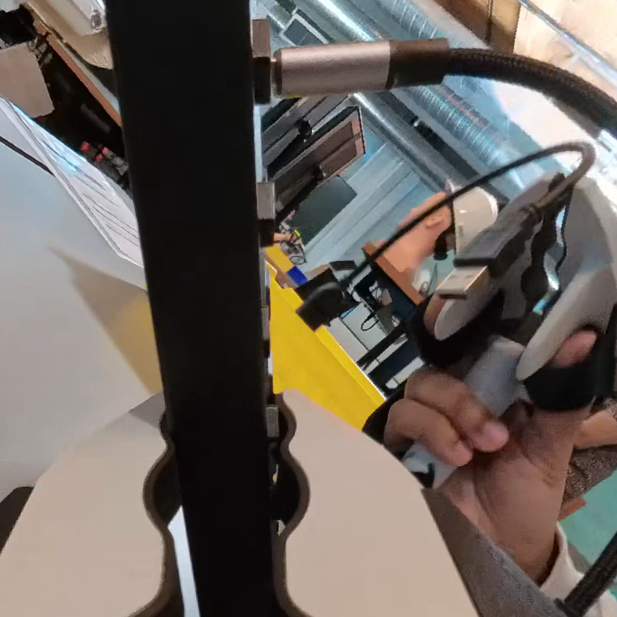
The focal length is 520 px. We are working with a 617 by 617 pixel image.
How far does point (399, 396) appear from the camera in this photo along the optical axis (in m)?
0.30

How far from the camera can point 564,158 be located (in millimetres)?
5212

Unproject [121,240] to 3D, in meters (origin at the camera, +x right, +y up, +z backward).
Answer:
(-0.225, 0.073, -0.625)

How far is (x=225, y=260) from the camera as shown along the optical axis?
9.5 cm

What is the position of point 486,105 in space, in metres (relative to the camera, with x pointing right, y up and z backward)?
(1.426, 1.588, -5.295)

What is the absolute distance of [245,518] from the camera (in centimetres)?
10.9

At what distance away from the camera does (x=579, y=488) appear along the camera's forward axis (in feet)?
6.66

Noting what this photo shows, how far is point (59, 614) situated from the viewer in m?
0.06

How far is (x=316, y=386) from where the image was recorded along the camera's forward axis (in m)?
0.46

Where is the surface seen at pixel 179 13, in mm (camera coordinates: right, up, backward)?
(-20, 40, -85)

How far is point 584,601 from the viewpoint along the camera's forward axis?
0.607 ft

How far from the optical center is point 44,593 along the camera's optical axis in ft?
0.20
